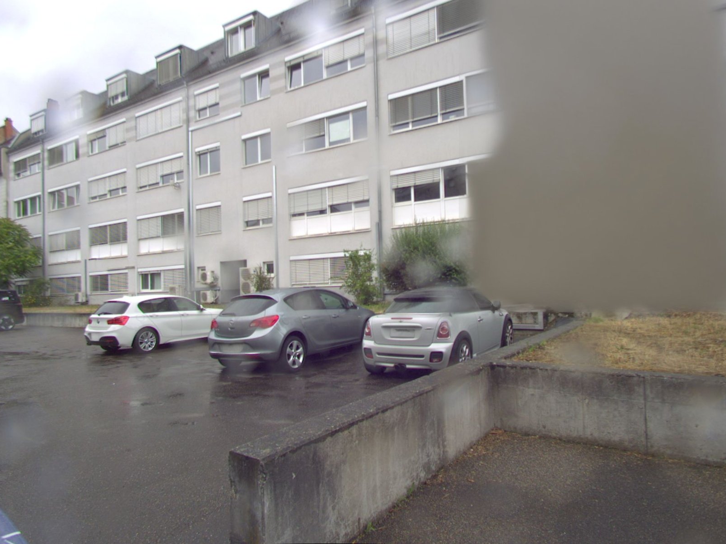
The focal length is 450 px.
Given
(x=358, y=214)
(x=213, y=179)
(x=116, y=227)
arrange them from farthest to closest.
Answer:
(x=116, y=227) → (x=213, y=179) → (x=358, y=214)

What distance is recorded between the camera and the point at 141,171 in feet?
86.4

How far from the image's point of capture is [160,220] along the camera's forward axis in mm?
25462

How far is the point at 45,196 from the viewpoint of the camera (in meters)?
31.6

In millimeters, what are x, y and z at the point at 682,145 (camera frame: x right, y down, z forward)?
(9326, -3620, 13933)

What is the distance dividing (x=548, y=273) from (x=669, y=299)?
170 inches

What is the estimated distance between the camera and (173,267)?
974 inches

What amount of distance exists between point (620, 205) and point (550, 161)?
2553mm

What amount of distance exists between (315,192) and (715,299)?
566 inches

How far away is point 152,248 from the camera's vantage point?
84.9 feet

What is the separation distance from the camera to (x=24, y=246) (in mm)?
29655

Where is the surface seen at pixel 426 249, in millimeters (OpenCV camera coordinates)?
(1698, -599, 12443)

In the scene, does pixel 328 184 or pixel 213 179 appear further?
pixel 213 179

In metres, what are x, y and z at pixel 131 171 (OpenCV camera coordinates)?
(-14.08, -5.97, 26.65)

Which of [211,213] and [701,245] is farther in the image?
[211,213]

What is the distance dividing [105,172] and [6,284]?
12146 mm

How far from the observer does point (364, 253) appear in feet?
62.2

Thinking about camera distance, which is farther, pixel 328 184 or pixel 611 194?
pixel 328 184

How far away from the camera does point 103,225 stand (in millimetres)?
27994

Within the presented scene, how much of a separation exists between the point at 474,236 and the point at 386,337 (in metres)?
6.52

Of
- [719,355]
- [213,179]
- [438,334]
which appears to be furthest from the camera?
[213,179]

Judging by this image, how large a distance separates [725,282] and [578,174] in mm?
4958

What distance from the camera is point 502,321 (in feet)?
27.7
